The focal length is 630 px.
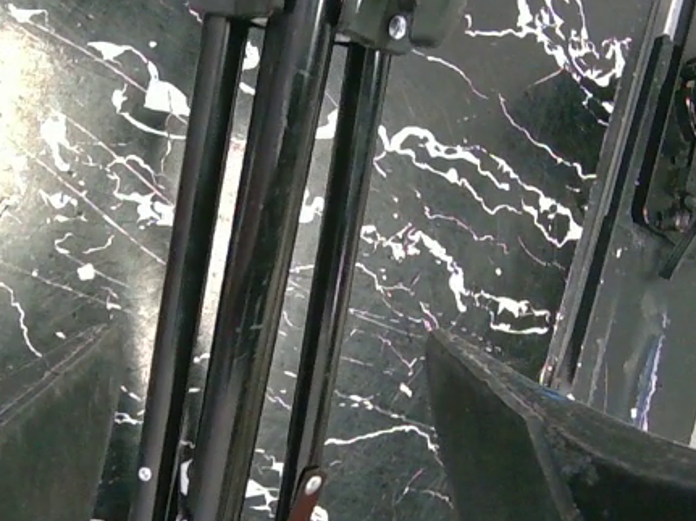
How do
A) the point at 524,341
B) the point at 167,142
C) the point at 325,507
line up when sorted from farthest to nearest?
the point at 524,341 > the point at 325,507 > the point at 167,142

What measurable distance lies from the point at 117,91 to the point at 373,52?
129mm

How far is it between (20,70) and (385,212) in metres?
0.18

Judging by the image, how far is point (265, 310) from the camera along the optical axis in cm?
16.4

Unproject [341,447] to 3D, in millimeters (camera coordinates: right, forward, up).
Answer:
(-3, 302, -89)

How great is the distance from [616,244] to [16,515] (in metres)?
0.40

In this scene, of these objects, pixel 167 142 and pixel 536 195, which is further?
pixel 536 195

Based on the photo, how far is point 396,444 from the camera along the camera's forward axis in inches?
12.55

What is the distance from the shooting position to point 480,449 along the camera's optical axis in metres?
0.11

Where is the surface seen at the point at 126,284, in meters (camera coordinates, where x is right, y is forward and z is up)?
(-0.090, 0.250, -0.010)

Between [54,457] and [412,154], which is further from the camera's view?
[412,154]

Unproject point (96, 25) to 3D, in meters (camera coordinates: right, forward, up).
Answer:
(-0.102, 0.246, 0.095)

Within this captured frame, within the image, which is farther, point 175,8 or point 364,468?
point 364,468

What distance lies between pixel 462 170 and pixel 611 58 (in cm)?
14.6

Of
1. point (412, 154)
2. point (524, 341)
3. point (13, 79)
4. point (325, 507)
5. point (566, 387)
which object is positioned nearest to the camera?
point (13, 79)

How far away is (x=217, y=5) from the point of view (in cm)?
16.6

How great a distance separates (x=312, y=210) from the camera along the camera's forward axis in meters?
0.30

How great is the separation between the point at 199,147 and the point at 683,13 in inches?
16.20

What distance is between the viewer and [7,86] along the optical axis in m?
0.23

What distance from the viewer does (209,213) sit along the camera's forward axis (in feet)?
0.58

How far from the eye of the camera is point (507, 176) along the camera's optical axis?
364 millimetres

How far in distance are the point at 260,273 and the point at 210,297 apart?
0.11 meters

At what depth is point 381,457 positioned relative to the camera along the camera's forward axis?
0.31m
